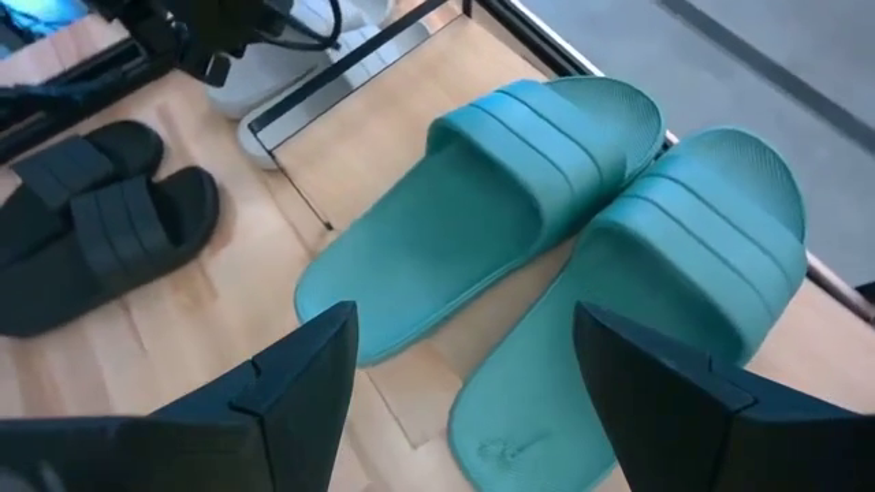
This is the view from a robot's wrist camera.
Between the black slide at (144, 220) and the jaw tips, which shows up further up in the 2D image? The black slide at (144, 220) is further up in the 2D image.
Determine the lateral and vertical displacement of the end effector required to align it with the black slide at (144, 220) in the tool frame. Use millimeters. Move the gripper 302mm to the left and 74mm down.
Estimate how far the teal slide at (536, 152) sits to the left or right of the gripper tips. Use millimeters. About 44mm to the right, I think.
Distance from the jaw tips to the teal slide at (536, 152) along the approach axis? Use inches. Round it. Roughly 6in.
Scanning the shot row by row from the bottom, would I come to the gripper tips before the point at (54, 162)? Yes.
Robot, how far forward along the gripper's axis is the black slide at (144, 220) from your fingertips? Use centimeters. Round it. It's 32cm.
